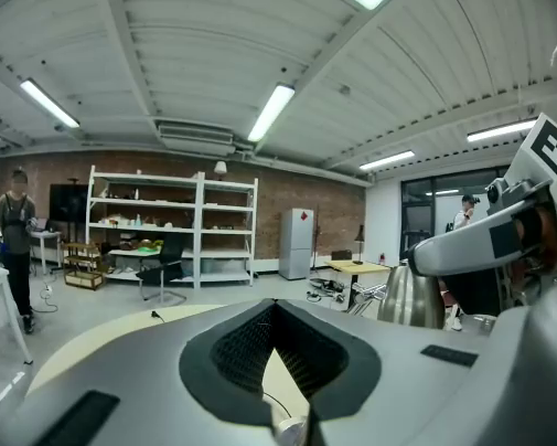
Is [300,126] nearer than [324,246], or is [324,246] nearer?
[300,126]

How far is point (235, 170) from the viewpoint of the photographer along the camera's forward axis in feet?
10.82

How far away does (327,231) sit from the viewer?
171.33 inches

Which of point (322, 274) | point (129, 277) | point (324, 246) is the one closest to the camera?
point (129, 277)

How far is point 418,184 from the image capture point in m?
3.75

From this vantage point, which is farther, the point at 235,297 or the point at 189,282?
the point at 189,282

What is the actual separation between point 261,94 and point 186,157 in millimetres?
1961

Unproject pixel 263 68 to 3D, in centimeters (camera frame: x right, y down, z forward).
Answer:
(-15.2, -164.2, 139.1)

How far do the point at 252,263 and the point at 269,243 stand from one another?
2.786ft

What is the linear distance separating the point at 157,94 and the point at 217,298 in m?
2.97

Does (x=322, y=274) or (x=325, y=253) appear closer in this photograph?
(x=322, y=274)

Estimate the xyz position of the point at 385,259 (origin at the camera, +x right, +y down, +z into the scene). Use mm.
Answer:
(3175, 1104, 4461)

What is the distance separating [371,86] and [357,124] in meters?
0.87

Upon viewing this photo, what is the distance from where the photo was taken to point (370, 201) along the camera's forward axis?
16.514ft

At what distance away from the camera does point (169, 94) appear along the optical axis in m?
1.61

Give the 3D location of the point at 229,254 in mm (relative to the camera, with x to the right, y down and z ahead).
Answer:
(-835, 547, 2792)

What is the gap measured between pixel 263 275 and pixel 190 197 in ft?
7.07

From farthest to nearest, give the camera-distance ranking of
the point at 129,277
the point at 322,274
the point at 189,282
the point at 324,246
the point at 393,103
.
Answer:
the point at 324,246
the point at 322,274
the point at 189,282
the point at 129,277
the point at 393,103

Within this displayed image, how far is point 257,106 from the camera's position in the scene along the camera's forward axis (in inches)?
80.92

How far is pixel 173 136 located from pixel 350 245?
197.92 inches

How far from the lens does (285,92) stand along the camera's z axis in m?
1.37

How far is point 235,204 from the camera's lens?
10.817 feet

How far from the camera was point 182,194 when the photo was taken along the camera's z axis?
112.52 inches
